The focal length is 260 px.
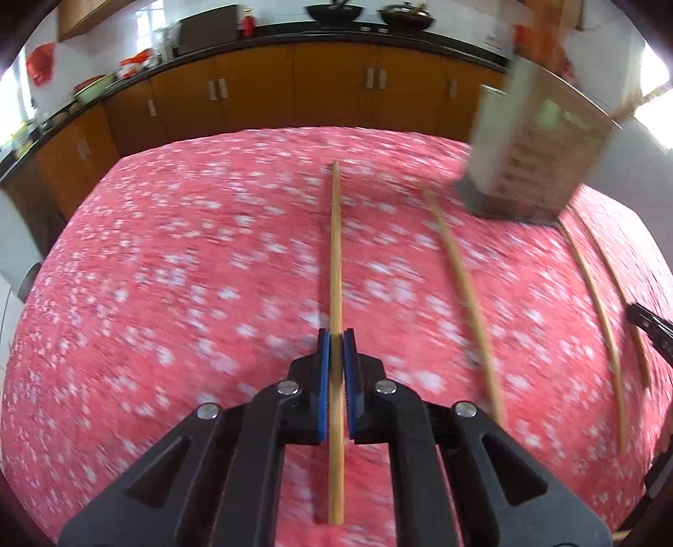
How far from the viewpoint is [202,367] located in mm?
115

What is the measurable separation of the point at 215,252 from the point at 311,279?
2.76 inches

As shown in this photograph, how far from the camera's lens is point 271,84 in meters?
0.933

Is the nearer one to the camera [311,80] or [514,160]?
[514,160]

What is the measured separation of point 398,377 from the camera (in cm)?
11.7

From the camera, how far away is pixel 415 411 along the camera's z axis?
0.061 meters

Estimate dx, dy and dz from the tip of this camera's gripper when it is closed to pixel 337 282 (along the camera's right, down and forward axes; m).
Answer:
(0.001, -0.030, 0.017)

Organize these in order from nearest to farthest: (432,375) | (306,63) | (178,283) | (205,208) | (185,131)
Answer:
(432,375), (178,283), (205,208), (306,63), (185,131)

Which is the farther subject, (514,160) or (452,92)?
(452,92)

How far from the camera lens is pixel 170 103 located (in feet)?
2.923

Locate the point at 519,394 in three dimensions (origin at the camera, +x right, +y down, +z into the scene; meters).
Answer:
(0.104, 0.068, 0.107)

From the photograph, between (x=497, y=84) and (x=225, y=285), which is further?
(x=497, y=84)

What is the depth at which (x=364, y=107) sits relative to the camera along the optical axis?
1071mm

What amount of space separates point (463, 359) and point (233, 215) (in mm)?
183

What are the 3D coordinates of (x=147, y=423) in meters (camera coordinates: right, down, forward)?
(-0.099, 0.078, 0.092)

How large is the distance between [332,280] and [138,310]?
13.0 centimetres

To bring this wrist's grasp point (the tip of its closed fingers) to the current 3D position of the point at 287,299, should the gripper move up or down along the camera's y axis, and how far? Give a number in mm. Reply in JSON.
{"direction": "up", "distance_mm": 21}

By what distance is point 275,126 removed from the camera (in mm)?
1119

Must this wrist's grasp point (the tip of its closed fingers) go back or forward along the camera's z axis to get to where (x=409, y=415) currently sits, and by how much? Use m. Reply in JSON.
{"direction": "back", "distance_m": 0.071}

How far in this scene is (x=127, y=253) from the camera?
15.9 cm

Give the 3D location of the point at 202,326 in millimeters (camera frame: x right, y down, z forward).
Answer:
(-74, 29, 129)

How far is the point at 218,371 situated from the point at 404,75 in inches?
52.65

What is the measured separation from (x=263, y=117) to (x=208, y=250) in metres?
1.215

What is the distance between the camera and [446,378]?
11.7cm

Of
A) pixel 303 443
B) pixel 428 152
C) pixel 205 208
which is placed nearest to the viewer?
pixel 303 443

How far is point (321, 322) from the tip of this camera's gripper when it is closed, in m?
0.013

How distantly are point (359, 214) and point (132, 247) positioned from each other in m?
0.187
